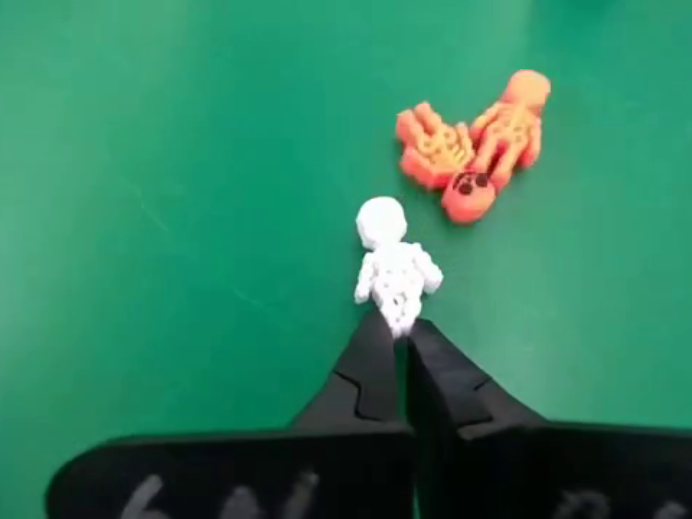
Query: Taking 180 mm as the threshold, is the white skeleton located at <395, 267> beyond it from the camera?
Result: no
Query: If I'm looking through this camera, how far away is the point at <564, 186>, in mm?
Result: about 133 mm
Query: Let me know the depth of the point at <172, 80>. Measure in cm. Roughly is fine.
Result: about 15 cm
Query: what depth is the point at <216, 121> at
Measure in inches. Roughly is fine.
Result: about 6 in
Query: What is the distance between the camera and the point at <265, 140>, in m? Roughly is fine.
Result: about 0.14 m
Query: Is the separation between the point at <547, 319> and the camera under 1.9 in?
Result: no
